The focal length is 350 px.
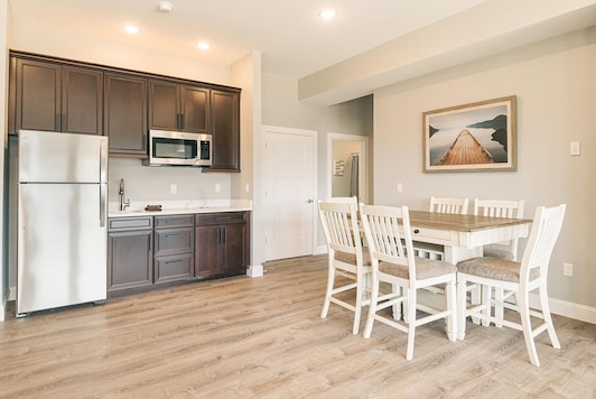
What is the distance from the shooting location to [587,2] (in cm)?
245

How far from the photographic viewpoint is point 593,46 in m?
2.79

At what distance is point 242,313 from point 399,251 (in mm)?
1564

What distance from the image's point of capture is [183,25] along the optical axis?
371cm

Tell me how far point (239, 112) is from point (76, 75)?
1.82 metres

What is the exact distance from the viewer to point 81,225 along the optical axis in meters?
3.35

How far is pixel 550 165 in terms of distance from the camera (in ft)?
10.1

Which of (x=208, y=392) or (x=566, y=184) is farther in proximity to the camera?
(x=566, y=184)

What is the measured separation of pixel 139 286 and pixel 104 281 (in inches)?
14.9

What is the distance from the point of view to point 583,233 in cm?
289

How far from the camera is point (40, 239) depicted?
3196mm

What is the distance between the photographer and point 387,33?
3.75m

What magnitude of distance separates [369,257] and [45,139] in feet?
9.81

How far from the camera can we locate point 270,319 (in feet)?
9.97

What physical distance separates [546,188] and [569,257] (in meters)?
0.62

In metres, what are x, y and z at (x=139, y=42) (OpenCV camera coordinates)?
(-1.85, -1.85, 4.18)

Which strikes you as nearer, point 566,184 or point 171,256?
point 566,184

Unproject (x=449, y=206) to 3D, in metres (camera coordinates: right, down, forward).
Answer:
(1.60, 0.07, 3.67)

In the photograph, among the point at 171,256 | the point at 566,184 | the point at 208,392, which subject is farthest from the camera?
the point at 171,256

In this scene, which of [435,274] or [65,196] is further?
[65,196]

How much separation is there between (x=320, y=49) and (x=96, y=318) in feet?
12.0

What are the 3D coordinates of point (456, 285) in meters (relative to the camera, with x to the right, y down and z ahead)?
(1.17, 0.63, 2.58)

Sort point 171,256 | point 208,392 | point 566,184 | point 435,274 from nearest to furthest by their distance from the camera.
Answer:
point 208,392 < point 435,274 < point 566,184 < point 171,256
